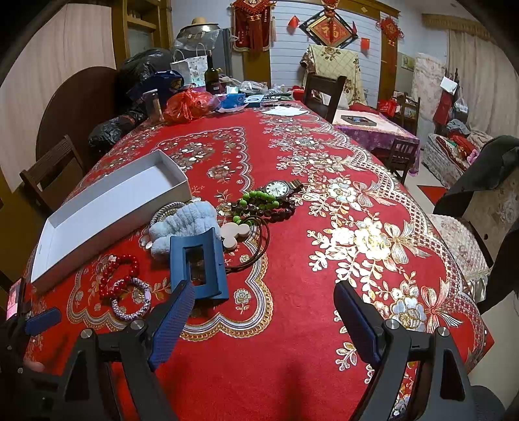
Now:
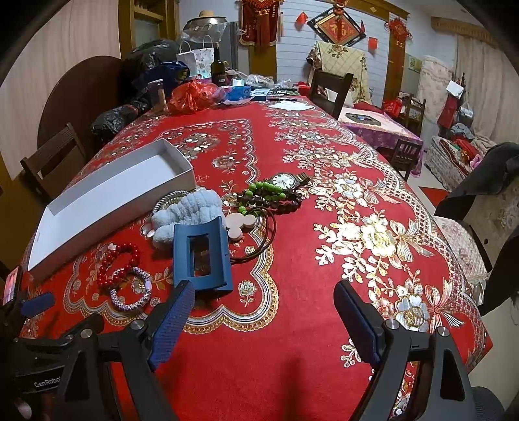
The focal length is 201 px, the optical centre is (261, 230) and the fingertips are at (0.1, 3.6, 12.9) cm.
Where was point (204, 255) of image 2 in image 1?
[200, 265]
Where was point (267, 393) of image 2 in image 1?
[263, 397]
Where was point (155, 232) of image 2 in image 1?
[153, 243]
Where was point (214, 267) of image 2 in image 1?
[209, 277]
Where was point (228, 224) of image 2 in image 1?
[223, 234]
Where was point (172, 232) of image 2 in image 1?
[168, 244]
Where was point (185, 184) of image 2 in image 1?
[181, 195]
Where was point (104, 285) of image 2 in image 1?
[106, 296]
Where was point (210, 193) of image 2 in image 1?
[204, 205]
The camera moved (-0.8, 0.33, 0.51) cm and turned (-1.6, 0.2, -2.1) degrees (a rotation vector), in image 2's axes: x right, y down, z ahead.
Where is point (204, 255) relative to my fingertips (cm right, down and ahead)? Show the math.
In image 1: (200, 265)
Lens distortion: small
Corrected for the turn = (200, 265) rotated by (1.6, -0.2, 2.1) degrees = (198, 257)
Parallax in x = 198 - 204 = -6 px, too small to triangulate
Depth by eye ≈ 20.1 cm
Right of the camera ≈ -5.9 cm
Down from the camera ≈ 2.6 cm
Offset = (right, down, depth) - fingertips = (-5.9, 2.6, 20.1) - (0.1, 3.6, 12.9) = (-6.0, -1.0, 7.2) cm
If I closed now, would that point be between the fingertips? no
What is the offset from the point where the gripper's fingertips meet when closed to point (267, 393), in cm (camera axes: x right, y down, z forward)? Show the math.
In image 1: (263, 397)
Lens distortion: too large to triangulate
Depth by eye ≈ 11.6 cm
Right of the camera ≈ 0.5 cm
Down from the camera ≈ 12.6 cm
Offset = (right, down, depth) - fingertips = (0.5, 12.6, 11.6) - (0.1, 3.6, 12.9) = (0.4, 9.0, -1.3) cm
If I closed now, would that point be between the fingertips? no
